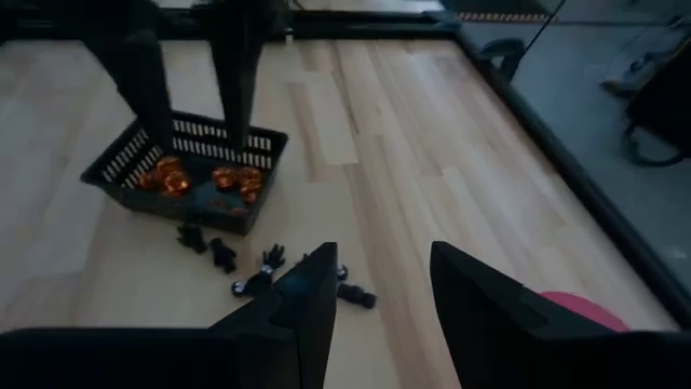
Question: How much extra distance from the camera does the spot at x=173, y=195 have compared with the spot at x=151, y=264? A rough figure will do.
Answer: It's 5 cm deeper.

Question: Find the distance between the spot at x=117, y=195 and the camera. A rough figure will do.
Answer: 31 cm or so.

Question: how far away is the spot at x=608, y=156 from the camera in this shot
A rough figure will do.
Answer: Its depth is about 181 cm.

